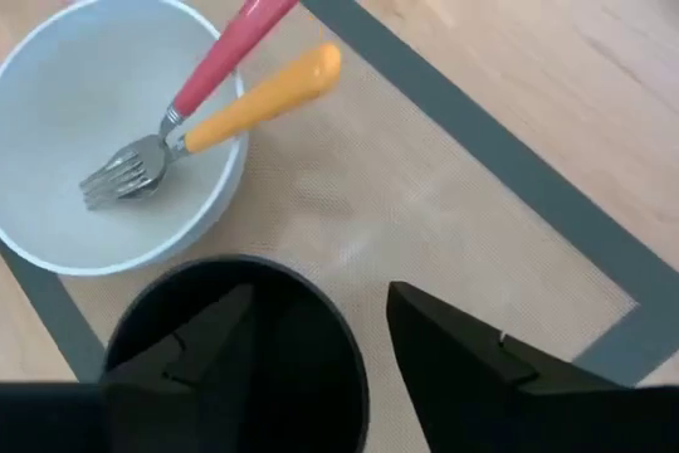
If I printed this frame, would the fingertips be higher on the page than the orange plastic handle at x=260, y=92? no
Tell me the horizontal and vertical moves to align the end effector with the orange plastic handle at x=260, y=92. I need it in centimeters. left: 1.9cm, then up: 4.9cm
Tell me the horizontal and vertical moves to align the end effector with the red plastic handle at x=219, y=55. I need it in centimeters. left: 3.9cm, then up: 6.4cm
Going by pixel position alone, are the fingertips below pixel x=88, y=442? no
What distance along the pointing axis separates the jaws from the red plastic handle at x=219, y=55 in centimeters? 10.5cm
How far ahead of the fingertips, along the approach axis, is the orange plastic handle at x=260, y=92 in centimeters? 7.3cm
